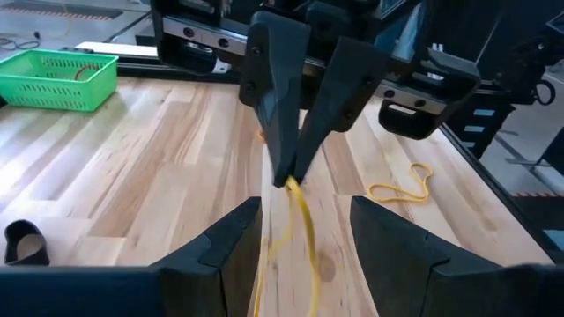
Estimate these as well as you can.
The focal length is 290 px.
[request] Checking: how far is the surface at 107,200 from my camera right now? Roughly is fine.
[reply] 12 inches.
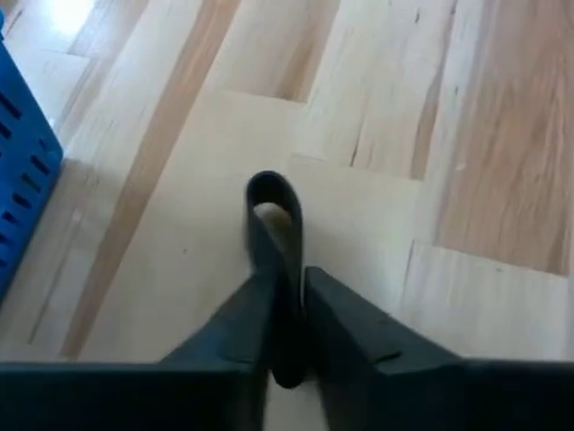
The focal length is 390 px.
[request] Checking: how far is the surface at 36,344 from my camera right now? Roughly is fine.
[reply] 5 inches.
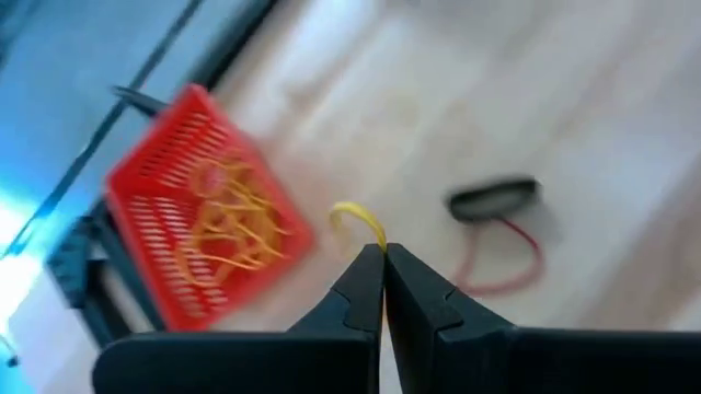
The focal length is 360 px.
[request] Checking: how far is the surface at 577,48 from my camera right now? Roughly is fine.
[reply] 9 inches.
